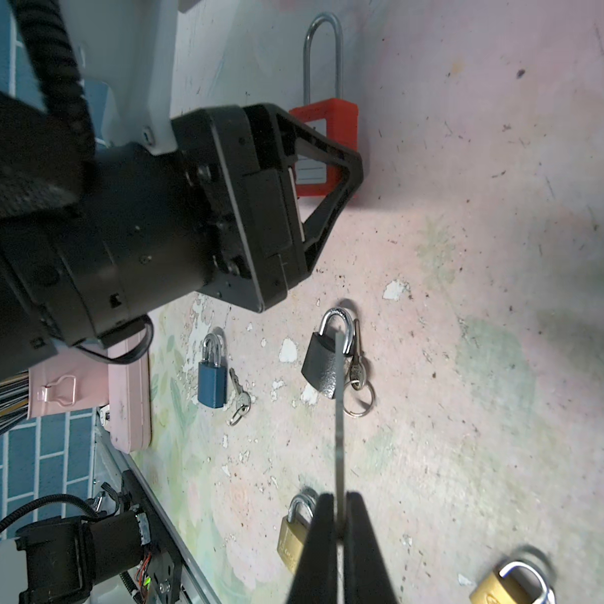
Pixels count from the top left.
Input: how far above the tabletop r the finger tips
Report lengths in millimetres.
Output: 92 mm
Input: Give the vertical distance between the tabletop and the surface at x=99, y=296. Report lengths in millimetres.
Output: 134 mm
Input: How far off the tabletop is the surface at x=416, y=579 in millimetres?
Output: 0 mm
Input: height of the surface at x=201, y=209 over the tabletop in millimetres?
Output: 103 mm
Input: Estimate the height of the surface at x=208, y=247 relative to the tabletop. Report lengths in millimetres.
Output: 99 mm
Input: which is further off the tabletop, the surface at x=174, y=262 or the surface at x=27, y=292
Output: The surface at x=27, y=292
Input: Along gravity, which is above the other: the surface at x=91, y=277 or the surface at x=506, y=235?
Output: The surface at x=91, y=277
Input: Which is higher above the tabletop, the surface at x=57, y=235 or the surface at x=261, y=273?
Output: The surface at x=57, y=235
